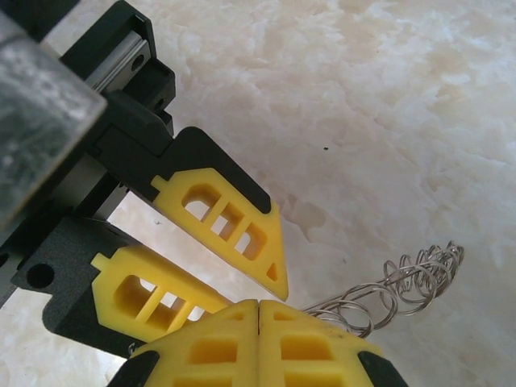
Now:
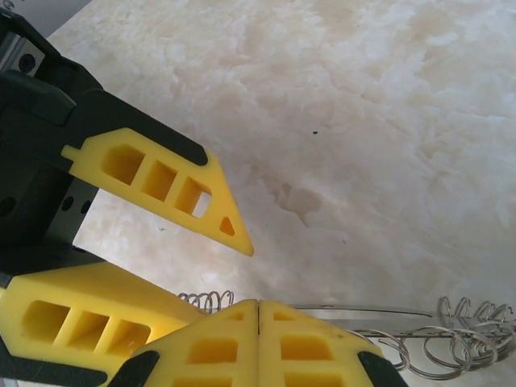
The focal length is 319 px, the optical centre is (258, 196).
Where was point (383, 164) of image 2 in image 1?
[389, 190]
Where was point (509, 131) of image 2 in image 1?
[509, 177]
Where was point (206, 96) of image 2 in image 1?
[218, 93]
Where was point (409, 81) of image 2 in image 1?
[422, 113]
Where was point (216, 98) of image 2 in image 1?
[228, 97]
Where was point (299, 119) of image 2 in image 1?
[311, 133]
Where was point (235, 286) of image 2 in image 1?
[231, 293]
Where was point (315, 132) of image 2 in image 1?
[326, 148]
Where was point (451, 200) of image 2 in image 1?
[450, 234]
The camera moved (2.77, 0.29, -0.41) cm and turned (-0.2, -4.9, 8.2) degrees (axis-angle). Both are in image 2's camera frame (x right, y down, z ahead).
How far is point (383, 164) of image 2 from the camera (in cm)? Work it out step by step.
In image 1: (389, 190)
Lens distortion: small
Without the rotation = (389, 190) rotated by (0.2, 4.9, -8.2) degrees = (420, 167)
Disparity in x = 420 - 383 = 37 px
Pixels from centre = 420 - 258 = 162 px
Depth = (focal length * move right - pixels from centre * move ahead) / disparity = (319 * 2.77 - 162 * (-0.41)) / 37 = (883.63 - (-66.42)) / 37 = 950.05 / 37 = 25.7 cm
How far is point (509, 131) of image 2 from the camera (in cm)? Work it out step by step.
In image 1: (509, 177)
Lens distortion: small
Without the rotation = (509, 177) rotated by (0.2, 4.9, -8.2) degrees = (551, 134)
Disparity in x = 551 - 509 = 42 px
Pixels from centre = 551 - 258 = 293 px
Depth = (focal length * move right - pixels from centre * move ahead) / disparity = (319 * 2.77 - 293 * (-0.41)) / 42 = (883.63 - (-120.13)) / 42 = 1003.76 / 42 = 23.9 cm
